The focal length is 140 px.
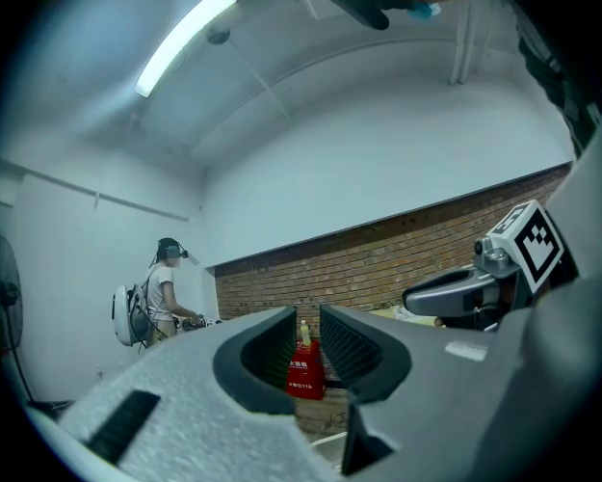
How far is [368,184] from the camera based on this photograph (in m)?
1.04

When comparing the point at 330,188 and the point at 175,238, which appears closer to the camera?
the point at 330,188

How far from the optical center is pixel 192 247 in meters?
1.76

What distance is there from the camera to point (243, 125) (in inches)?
62.52

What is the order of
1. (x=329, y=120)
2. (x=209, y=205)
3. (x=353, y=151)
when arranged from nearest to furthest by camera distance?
(x=353, y=151) < (x=329, y=120) < (x=209, y=205)

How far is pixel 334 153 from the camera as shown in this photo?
1.19 metres

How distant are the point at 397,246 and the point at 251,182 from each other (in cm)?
162.5

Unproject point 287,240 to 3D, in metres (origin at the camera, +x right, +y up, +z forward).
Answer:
(-0.119, 0.004, 1.282)

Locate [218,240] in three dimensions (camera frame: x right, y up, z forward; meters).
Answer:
(-1.054, 0.001, 1.712)

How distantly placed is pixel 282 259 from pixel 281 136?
144.8cm

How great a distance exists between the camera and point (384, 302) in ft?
3.30

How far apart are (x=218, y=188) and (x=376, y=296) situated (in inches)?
91.75

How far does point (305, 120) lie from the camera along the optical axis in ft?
4.57

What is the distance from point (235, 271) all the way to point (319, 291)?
1.08 m

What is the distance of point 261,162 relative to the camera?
5.166 ft

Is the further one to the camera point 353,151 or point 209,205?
point 209,205

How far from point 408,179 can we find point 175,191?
2743mm

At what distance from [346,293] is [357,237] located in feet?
1.57

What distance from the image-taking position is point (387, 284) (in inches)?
40.01

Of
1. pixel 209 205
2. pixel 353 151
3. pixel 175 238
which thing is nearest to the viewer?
pixel 353 151

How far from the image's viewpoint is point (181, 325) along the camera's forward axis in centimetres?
101.1

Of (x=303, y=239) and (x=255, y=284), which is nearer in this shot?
(x=303, y=239)

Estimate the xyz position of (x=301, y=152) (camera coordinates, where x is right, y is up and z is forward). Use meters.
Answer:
(-0.003, 0.908, 1.352)
